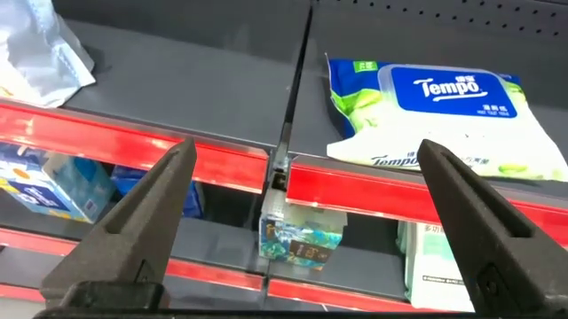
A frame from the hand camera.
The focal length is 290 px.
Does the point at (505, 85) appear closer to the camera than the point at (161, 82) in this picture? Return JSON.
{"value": true}
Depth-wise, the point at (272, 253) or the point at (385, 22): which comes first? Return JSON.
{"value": "point at (385, 22)"}
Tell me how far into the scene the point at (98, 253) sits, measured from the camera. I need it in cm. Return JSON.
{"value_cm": 7.1}
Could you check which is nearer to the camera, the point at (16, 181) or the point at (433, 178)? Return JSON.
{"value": "point at (433, 178)"}
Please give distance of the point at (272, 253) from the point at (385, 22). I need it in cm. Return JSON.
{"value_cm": 45.6}
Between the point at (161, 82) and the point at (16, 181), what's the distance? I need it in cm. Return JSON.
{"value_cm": 43.3}
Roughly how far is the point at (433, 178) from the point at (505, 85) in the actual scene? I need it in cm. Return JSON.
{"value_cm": 22.0}
